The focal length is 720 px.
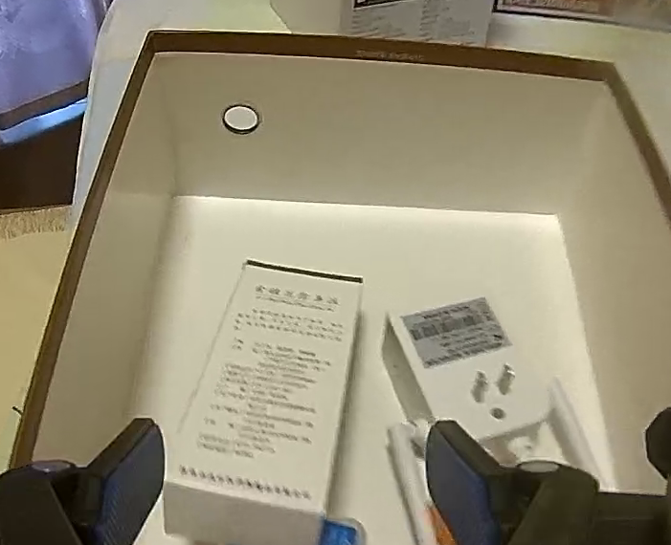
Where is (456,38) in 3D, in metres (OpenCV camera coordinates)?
(0.093, -0.178, 0.520)

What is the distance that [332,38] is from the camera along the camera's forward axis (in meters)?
0.344

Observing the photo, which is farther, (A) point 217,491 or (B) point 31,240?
(B) point 31,240

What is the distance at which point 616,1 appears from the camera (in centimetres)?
58.0

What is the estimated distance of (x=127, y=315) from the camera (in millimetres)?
329

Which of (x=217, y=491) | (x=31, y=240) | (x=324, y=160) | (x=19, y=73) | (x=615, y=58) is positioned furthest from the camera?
(x=19, y=73)

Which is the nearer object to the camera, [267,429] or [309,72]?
[267,429]

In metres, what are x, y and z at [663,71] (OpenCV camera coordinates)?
(0.288, -0.173, 0.559)

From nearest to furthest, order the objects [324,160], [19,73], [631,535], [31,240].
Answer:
1. [631,535]
2. [324,160]
3. [31,240]
4. [19,73]

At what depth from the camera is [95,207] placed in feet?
0.889

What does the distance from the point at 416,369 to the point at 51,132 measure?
5.053 ft

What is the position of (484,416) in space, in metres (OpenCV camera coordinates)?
(0.066, 0.063, 0.305)

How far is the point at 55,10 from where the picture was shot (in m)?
1.428

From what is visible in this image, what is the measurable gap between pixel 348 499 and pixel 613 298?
0.166 metres

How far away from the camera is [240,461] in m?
0.250

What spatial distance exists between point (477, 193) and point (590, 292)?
91 millimetres

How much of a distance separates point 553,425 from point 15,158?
1.529 metres

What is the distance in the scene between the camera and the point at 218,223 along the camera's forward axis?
1.361ft

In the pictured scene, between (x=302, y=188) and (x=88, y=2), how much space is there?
4.175ft

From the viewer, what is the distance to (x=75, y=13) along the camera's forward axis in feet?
4.757

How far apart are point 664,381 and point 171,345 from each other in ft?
0.785

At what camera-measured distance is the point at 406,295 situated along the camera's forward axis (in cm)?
39.0

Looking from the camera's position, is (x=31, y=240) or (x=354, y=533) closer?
(x=354, y=533)
